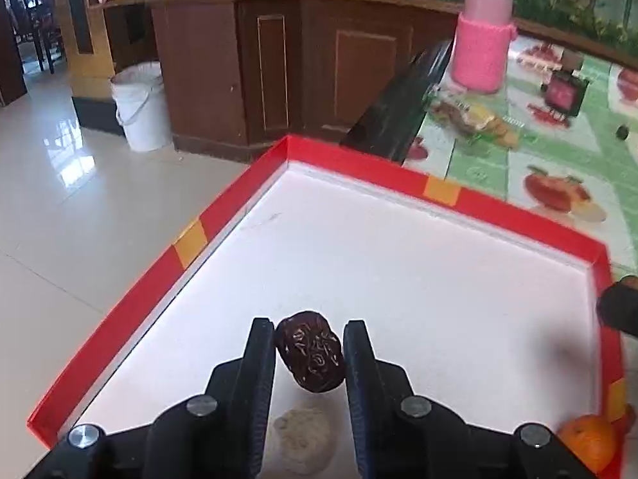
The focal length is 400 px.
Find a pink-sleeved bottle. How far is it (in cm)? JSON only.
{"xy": [484, 44], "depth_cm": 44.6}
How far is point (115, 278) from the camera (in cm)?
121.5
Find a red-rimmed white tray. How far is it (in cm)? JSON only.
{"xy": [442, 192], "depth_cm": 27.1}
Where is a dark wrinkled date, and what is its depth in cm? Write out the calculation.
Position in the image: (311, 351)
Opposite edges: (286, 366), (337, 338)
Span in pixels = √((337 − 286)² + (366 − 338)²) = 58 px
True span ≈ 1.8 cm
Depth = focal length × true span / span in pixels = 400 × 1.8 / 58 = 12.4 cm
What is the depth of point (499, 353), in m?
0.20
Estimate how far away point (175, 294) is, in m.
0.21
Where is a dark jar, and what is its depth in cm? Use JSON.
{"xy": [564, 92], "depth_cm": 44.6}
